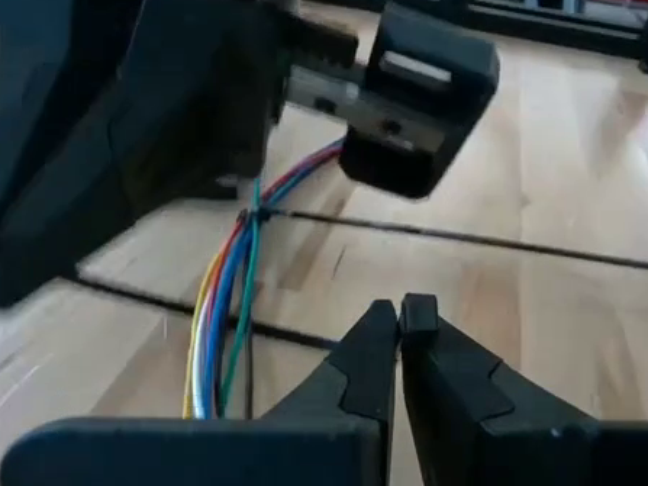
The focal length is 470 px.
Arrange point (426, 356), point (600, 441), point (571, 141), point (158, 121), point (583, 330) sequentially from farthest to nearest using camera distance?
point (571, 141) → point (583, 330) → point (158, 121) → point (426, 356) → point (600, 441)

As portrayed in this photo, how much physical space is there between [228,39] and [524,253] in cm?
17.4

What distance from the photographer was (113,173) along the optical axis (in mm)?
104

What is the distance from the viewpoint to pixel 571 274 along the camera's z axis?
0.701ft

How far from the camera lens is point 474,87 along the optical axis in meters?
0.118

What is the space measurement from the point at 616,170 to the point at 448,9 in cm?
32.0

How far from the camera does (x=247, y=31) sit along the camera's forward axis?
0.350ft

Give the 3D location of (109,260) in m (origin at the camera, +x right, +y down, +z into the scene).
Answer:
(-0.090, 0.007, 0.203)

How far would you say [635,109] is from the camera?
1.243 ft

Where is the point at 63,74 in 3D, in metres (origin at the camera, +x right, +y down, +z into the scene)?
(-0.058, -0.038, 0.107)

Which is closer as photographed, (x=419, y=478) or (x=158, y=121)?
(x=158, y=121)

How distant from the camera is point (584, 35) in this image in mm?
492

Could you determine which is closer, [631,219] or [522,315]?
[522,315]

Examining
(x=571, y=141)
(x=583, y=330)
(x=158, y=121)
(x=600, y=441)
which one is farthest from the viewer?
(x=571, y=141)

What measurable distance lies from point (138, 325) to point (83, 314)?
0.072ft

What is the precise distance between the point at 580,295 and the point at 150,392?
18.0 cm

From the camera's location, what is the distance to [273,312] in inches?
7.33

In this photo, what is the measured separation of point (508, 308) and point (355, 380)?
14.7 centimetres

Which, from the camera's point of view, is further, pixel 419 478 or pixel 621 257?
pixel 621 257

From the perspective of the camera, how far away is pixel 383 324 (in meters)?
0.091

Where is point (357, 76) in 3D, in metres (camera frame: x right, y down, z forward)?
(0.009, -0.046, 0.131)

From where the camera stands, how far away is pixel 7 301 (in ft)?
0.317

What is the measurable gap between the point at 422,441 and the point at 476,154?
0.806ft
